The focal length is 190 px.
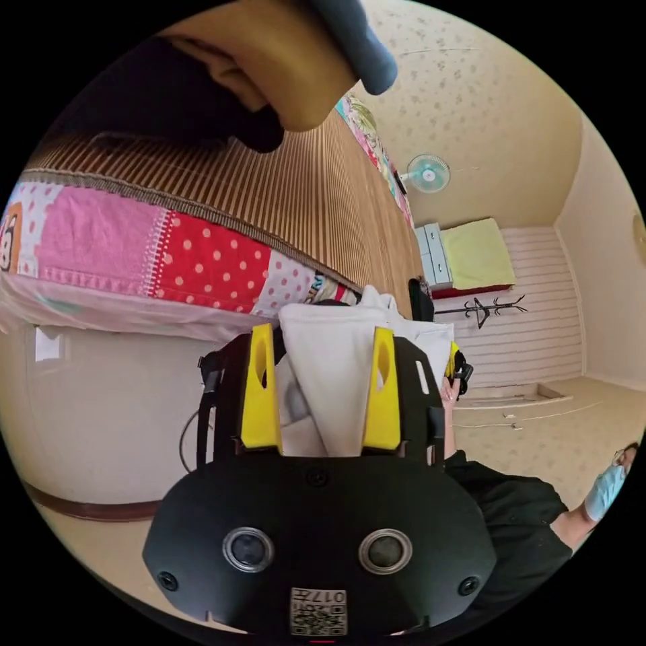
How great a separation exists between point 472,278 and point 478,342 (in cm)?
90.2

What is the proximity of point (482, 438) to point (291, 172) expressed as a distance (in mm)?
1681

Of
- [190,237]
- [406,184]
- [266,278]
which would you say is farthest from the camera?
[406,184]

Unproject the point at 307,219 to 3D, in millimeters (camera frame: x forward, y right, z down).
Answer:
(264, -28, -169)

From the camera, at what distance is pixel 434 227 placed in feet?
7.201

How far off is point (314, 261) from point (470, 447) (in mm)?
1445

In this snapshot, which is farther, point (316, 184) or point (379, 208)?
point (379, 208)

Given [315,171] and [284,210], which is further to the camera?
[315,171]

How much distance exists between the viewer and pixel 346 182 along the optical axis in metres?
0.422

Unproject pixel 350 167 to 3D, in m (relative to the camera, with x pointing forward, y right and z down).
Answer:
(0.480, 0.078, -0.522)

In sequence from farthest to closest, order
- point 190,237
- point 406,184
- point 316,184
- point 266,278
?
point 406,184
point 316,184
point 266,278
point 190,237

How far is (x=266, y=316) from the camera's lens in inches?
10.13

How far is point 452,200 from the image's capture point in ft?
5.642

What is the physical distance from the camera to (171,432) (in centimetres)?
52.1

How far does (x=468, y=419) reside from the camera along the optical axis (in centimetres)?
128.0

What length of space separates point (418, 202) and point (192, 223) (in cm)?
262.1

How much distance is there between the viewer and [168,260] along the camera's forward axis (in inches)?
4.95

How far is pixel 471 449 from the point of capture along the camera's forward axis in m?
0.859

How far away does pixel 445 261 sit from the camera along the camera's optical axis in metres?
2.134

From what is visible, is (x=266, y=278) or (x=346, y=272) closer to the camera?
(x=266, y=278)

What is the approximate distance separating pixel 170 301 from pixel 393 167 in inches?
85.29

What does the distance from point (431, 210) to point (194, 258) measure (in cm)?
282.4

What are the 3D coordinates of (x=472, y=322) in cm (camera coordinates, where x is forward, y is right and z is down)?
(225.3, 209.6, -9.9)
